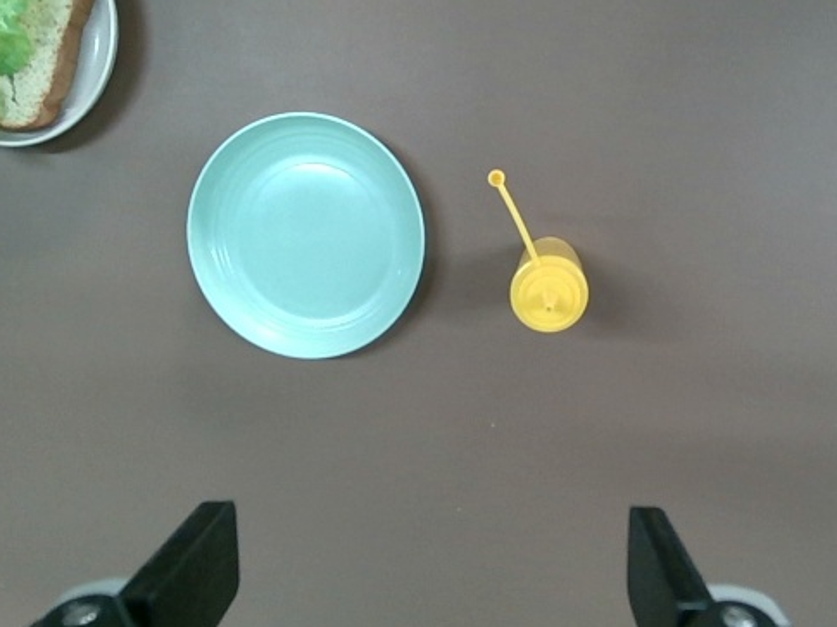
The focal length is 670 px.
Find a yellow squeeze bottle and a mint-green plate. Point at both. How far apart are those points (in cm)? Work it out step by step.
Yellow squeeze bottle: at (549, 292), depth ~ 39.7 cm
Mint-green plate: at (302, 218), depth ~ 55.8 cm
Gap across the image ~ 19.9 cm
Depth gap = 55.8 - 39.7 = 16.1 cm
Straight-line distance = sqrt(gap across the image**2 + depth gap**2) = sqrt(19.9**2 + 16.1**2) = 25.6 cm
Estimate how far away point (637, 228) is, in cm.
53.6
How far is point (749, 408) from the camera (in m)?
0.546
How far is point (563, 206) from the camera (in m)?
0.540
